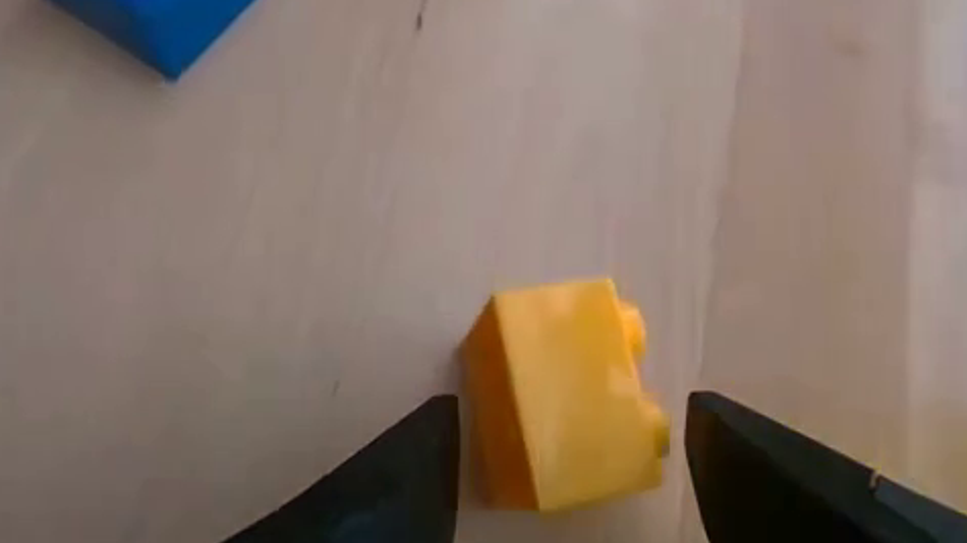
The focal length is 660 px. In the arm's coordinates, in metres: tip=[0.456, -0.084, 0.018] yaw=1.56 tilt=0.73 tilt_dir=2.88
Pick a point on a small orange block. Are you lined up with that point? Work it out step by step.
Small orange block: at (573, 428)
Where the gripper would land, going straight down: (569, 434)
Offset right in the image: about -0.004 m
Offset up in the image: about -0.002 m
Image right, in the arm's axes = (cos(yaw), sin(yaw)) = (cos(1.56), sin(1.56)) = (0.011, 1.000)
Image up, in the arm's axes = (-sin(yaw), cos(yaw)) = (-1.000, 0.011)
Move = offset right * image right + offset up * image up = -0.004 * (0.011, 1.000) + (-0.002) * (-1.000, 0.011) = (0.002, -0.004) m
Goal = tip + move = (0.456, -0.084) + (0.002, -0.004) = (0.458, -0.088) m
Distance to move = sqrt(0.002^2 + (-0.004)^2) = 0.004 m
Lined up (within 0.02 m)? 0.004 < 0.02, so yes
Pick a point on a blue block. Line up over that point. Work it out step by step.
Blue block: at (161, 5)
Where the gripper would land, going straight down: (569, 434)
Offset right in the image: about -0.074 m
Offset up in the image: about 0.071 m
Image right, in the arm's axes = (cos(yaw), sin(yaw)) = (cos(1.56), sin(1.56)) = (0.011, 1.000)
Image up, in the arm's axes = (-sin(yaw), cos(yaw)) = (-1.000, 0.011)
Move = offset right * image right + offset up * image up = -0.074 * (0.011, 1.000) + 0.071 * (-1.000, 0.011) = (-0.072, -0.073) m
Goal = tip + move = (0.456, -0.084) + (-0.072, -0.073) = (0.384, -0.157) m
Distance to move = sqrt((-0.072)^2 + (-0.073)^2) = 0.103 m
Already lined up (within 0.02 m)? 0.103 >= 0.02, so no
